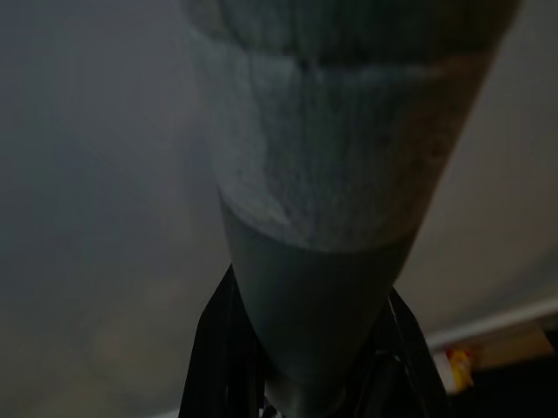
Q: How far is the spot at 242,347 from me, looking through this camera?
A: ~6.5cm
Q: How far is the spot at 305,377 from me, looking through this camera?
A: ~6.8cm
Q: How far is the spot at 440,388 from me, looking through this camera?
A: ~6.4cm
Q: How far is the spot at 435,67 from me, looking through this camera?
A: ~4.2cm
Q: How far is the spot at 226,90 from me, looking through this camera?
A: ~4.7cm
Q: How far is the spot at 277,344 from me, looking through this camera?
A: ~6.3cm
